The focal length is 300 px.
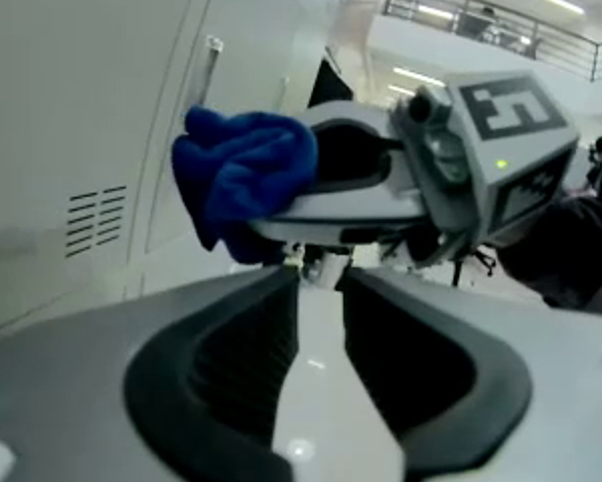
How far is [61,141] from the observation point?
18.3cm

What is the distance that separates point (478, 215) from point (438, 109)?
0.216 feet

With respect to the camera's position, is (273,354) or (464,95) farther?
(464,95)

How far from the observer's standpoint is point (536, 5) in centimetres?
336.7

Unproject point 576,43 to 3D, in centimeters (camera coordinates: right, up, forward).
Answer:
(520.7, 319.4, 349.2)

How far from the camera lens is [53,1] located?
0.12 meters

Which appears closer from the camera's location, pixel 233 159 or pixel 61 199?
pixel 233 159

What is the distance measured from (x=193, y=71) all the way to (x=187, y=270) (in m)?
0.30

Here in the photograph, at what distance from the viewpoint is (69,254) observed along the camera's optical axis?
23.8 cm

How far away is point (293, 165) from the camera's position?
5.84 inches

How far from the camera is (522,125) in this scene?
0.13 metres

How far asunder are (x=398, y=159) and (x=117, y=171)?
0.789 feet

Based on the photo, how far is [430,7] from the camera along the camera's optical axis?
382.7cm

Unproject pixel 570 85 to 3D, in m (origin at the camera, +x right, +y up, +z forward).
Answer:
(4.663, 2.263, 3.574)

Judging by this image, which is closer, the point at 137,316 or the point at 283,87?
the point at 137,316

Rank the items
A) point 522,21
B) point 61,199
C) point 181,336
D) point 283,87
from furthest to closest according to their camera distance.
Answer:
point 522,21
point 283,87
point 61,199
point 181,336

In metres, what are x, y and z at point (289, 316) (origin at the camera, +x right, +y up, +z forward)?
(-0.004, -0.026, 0.109)

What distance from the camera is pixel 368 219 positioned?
15.7 centimetres

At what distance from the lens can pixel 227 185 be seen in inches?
5.42

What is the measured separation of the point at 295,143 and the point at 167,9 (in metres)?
0.20

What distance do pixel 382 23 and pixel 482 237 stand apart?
5.33 metres

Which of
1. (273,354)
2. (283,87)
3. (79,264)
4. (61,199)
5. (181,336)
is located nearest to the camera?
(181,336)

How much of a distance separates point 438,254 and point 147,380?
0.17 metres
